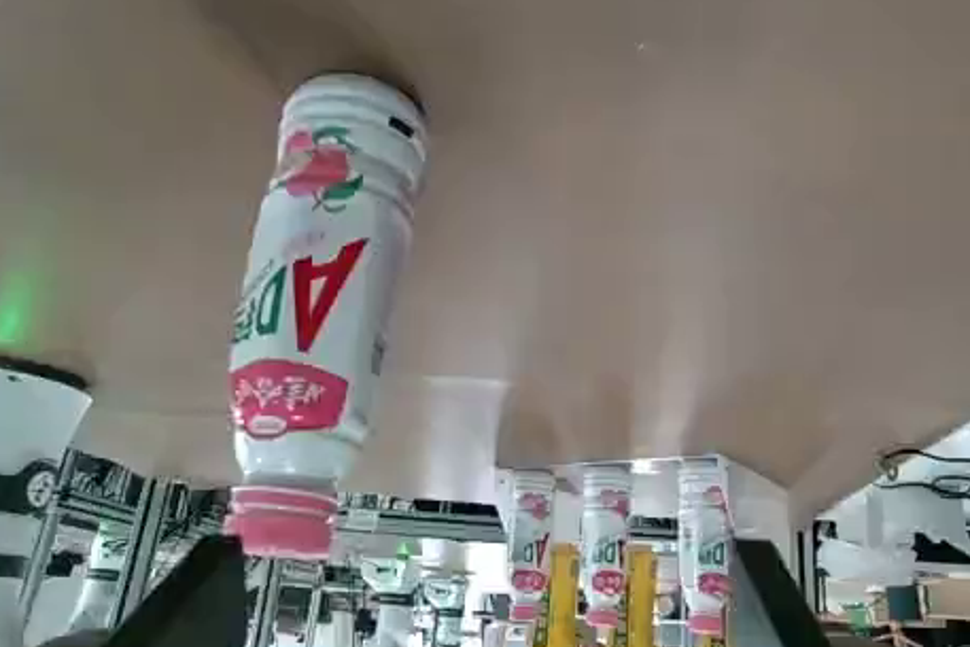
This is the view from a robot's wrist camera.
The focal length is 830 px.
Q1. My hand camera: how far up or down to the bottle at (332, 230) from my aim?
A1. 4.9 centimetres up

Q2. Going 20 centimetres along the direction the fingers point: short of the pink cap at (274, 520) still? True or false?
A2. False

Q3. How far left or right of the fingertips is the bottle at (332, 230)?
A3. 7.6 centimetres left

Q4. How far is the bottle at (332, 230) in front of your fingers, counting only the gripper's forward direction?
A4. 18.0 centimetres

Q5. Right or left: which way to slide the gripper toward the pink cap at (274, 520)?
A5. Left

